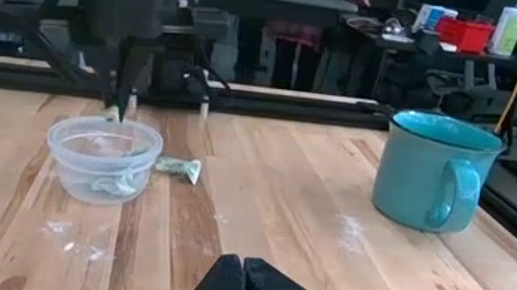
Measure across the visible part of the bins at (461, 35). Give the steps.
Physical size ≈ 24.2 cm
Opposite edges: (439, 32), (489, 39)
Apparent size = √((489 - 439)² + (39 - 32)²) = 50 px
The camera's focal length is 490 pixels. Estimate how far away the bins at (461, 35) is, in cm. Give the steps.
Distance from the camera = focal length · physical size / apparent size = 490 · 24.2 / 50 = 237.2 cm
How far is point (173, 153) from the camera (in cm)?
57.4
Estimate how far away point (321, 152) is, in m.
0.647
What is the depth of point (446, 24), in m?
2.477
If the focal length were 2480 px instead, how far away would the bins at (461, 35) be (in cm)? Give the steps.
Distance from the camera = focal length · physical size / apparent size = 2480 · 24.2 / 50 = 1200.3 cm
